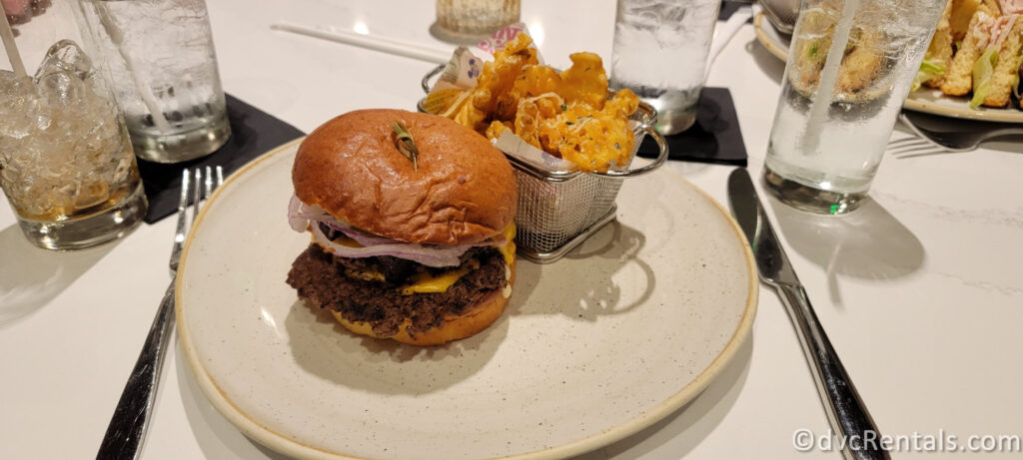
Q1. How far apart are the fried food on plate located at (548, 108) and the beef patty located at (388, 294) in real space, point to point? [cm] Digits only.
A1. 13.3

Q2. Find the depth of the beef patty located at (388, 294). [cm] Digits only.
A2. 39.4

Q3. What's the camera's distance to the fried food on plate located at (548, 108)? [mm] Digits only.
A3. 438

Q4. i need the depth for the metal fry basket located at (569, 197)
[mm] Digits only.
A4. 439

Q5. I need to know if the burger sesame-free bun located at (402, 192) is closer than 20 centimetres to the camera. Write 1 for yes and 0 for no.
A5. 0

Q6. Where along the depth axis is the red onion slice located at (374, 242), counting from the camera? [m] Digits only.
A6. 0.391

